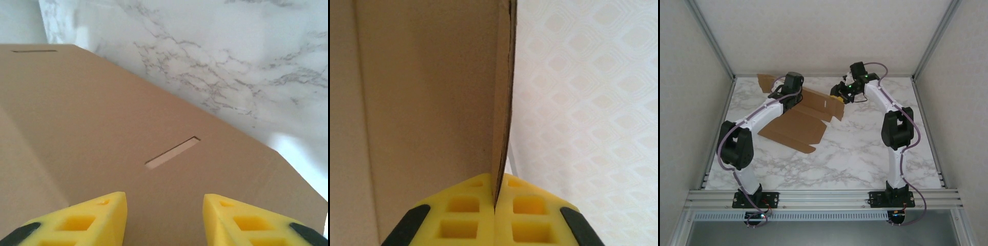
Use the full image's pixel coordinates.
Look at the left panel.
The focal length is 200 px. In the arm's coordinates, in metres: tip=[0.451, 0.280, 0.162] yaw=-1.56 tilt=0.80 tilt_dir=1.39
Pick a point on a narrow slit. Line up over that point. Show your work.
Narrow slit: pixel (172, 152)
Going straight down, the gripper lands at: (275, 130)
Error right in the image: about -0.044 m
Error up in the image: about -0.006 m
Image right, in the arm's axes = (cos(yaw), sin(yaw)) = (cos(-1.56), sin(-1.56)) = (0.011, -1.000)
Image up, in the arm's axes = (-sin(yaw), cos(yaw)) = (1.000, 0.011)
Move = error right * image right + error up * image up = -0.044 * (0.011, -1.000) + (-0.006) * (1.000, 0.011) = (-0.006, 0.044) m
New position = tip + move = (0.451, 0.280) + (-0.006, 0.044) = (0.445, 0.324) m
Distance to move = sqrt((-0.006)^2 + 0.044^2) = 0.044 m
Lined up before the move (within 0.02 m)? 0.044 >= 0.02, so no
